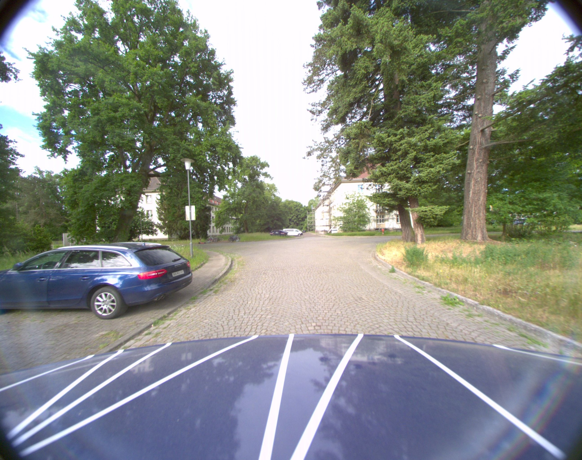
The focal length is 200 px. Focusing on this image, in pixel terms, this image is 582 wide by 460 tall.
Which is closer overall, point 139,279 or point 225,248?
point 139,279

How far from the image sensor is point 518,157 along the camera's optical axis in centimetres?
1096

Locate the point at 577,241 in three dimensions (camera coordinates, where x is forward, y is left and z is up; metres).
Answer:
(10.91, -15.25, -0.48)

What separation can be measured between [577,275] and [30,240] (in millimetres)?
33792

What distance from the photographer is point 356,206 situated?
130 ft

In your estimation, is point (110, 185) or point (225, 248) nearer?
point (110, 185)

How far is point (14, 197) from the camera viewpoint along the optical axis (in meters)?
15.0

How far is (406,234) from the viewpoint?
1330 centimetres

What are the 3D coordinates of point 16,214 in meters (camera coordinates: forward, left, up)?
(15.88, 21.42, 1.36)

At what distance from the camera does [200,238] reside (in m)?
39.3

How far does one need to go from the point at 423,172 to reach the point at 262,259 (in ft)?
32.2

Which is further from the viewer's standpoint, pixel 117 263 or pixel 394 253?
pixel 394 253

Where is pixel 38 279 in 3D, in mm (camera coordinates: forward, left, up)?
(4037, 5015, -938)

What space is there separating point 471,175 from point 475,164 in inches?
19.6

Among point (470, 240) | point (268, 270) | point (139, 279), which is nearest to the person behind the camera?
point (139, 279)

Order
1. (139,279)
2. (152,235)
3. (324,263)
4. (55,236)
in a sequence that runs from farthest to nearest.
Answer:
(152,235) → (55,236) → (324,263) → (139,279)

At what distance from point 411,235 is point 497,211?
4.18m

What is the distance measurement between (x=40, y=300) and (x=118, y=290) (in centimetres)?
158

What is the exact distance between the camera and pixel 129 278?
13.1ft

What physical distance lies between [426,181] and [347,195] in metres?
31.2

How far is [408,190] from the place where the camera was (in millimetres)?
10591

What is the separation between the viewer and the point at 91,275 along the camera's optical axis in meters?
3.89

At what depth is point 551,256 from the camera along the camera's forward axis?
6.41 meters
